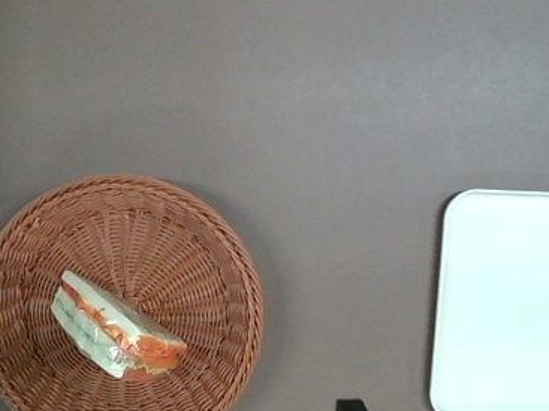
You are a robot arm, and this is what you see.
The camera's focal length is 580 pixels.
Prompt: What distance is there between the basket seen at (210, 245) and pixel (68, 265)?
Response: ~6.2 inches

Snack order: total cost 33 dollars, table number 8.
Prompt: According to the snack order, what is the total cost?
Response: 33 dollars

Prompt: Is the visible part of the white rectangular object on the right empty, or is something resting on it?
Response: The visible part of it is empty.

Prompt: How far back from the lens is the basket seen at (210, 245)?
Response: ~24.0 inches

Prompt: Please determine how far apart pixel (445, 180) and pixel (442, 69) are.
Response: ~4.7 inches

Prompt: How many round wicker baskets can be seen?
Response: One basket

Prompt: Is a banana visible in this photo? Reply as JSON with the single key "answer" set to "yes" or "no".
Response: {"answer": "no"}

